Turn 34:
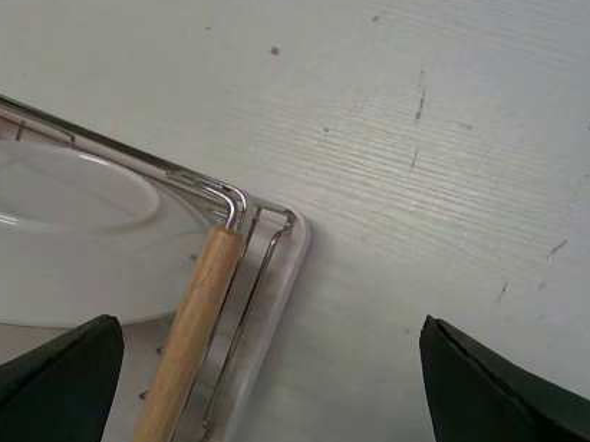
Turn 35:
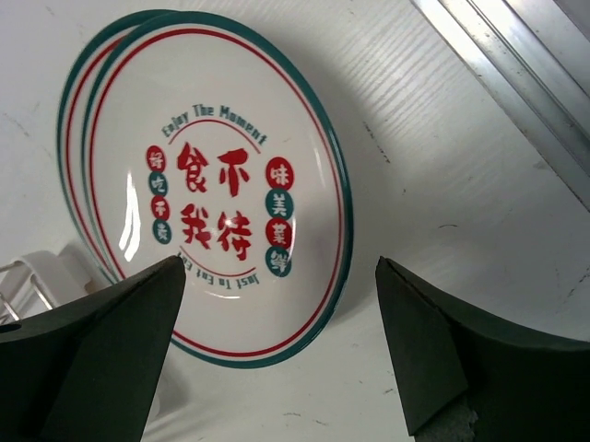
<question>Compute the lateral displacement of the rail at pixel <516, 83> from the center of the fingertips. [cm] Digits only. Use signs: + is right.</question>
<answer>+10.5</answer>
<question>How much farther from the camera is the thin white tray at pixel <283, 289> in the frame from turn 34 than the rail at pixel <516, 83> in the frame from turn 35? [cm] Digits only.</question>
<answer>20.9</answer>
